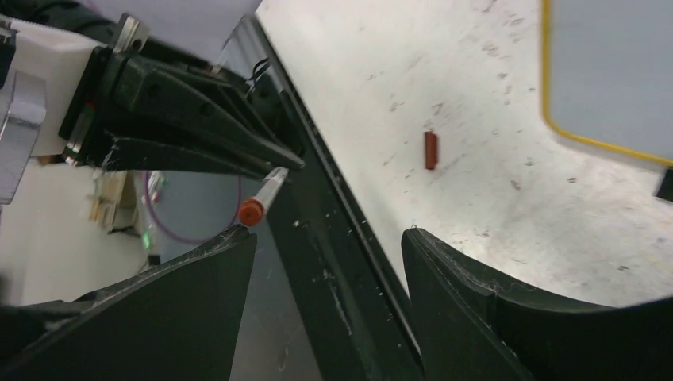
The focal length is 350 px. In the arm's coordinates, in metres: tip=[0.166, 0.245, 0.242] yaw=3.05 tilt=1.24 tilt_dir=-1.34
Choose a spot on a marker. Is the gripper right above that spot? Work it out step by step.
Marker: at (255, 205)
Where the gripper would land: (499, 254)
Offset right in the image ≈ -0.014 m
Offset up in the image ≈ 0.010 m
Image right, in the arm's axes = (cos(yaw), sin(yaw)) = (cos(3.05), sin(3.05)) = (-0.996, 0.091)
Image up, in the arm's axes = (-sin(yaw), cos(yaw)) = (-0.091, -0.996)
Move = offset right · image right + offset up · image up = -0.014 · (-0.996, 0.091) + 0.010 · (-0.091, -0.996) = (0.013, -0.011) m
New position = tip + move = (0.166, 0.245) + (0.013, -0.011) = (0.179, 0.234) m
Distance to move = √(0.013² + (-0.011)²) = 0.017 m
Lined up (within 0.02 m)? 0.017 < 0.02, so yes
